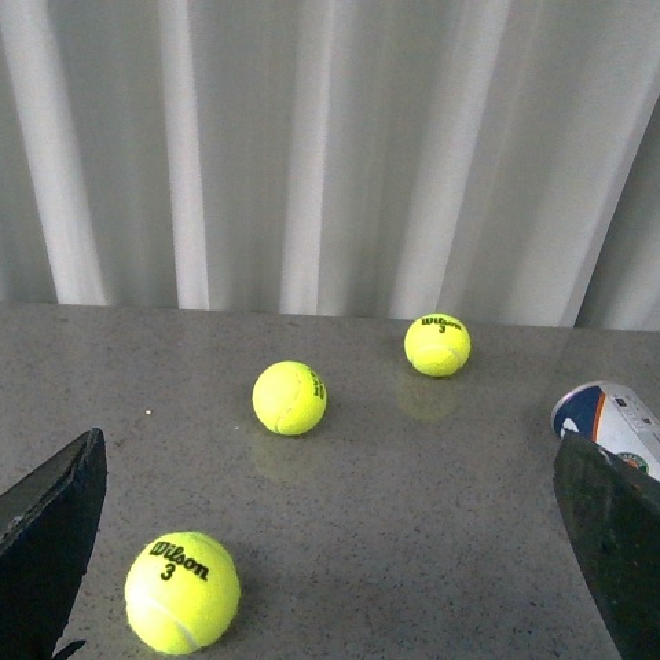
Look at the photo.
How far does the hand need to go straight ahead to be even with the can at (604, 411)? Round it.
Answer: Roughly 26 cm.
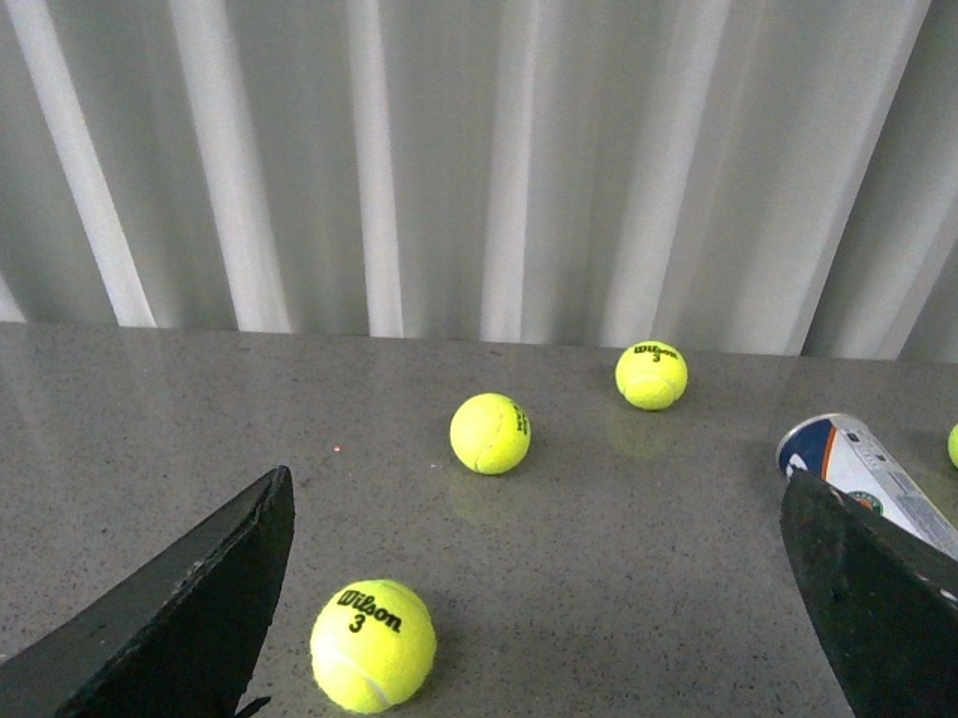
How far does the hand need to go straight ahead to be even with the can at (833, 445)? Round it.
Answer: Roughly 26 cm.
